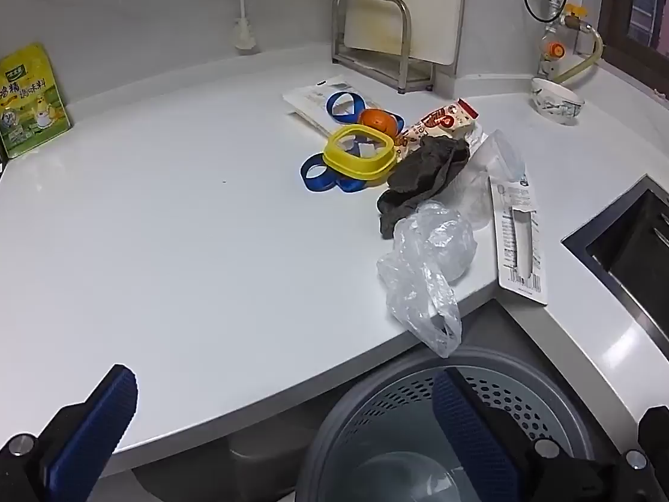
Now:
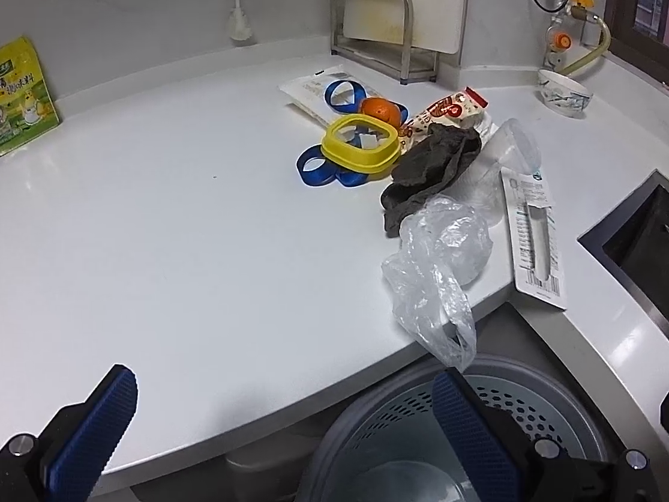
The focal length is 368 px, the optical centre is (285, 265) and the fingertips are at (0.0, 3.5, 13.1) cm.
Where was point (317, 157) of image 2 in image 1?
[319, 165]
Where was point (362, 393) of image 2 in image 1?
[356, 380]
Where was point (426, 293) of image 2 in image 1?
[415, 287]
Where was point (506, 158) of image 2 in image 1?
[491, 167]
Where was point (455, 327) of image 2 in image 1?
[443, 318]
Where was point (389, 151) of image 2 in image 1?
[386, 159]
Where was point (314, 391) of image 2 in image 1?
[308, 378]
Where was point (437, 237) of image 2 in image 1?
[426, 238]
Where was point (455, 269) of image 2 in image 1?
[443, 266]
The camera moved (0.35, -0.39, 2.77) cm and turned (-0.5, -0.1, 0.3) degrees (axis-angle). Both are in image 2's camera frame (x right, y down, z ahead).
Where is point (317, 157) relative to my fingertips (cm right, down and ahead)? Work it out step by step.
Match in image 1: (319, 165)
Lens distortion: small
Corrected for the turn = (319, 165) rotated by (0.5, 0.1, -0.3) degrees = (319, 161)
Disparity in y = 161 - 157 = 4 px, too small to triangulate
Estimated depth ≈ 34.9 cm
Right of the camera ≈ 3.1 cm
Down from the camera ≈ -10.6 cm
Offset = (right, down, depth) - fingertips = (3.1, -10.6, 34.9) - (0.0, 3.5, 13.1) = (3.1, -14.1, 21.8) cm
Between the fingers? no
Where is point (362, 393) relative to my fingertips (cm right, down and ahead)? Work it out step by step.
Match in image 1: (356, 380)
Lens distortion: small
Corrected for the turn = (356, 380) rotated by (0.5, 0.1, -0.3) degrees = (357, 376)
Disparity in y = 376 - 393 = -17 px
Pixels from centre = 376 - 265 = 111 px
Depth = (focal length × move down - pixels from centre × move ahead) / disparity = (368 × (-0.39) - 111 × 2.77) / (-17) = (-143.52 - 307.47) / (-17) = -450.99 / (-17) = 26.5 cm
Right of the camera ≈ 5.9 cm
Down from the camera ≈ 9.8 cm
Offset = (right, down, depth) - fingertips = (5.9, 9.8, 26.5) - (0.0, 3.5, 13.1) = (5.9, 6.3, 13.4) cm
Between the fingers? no
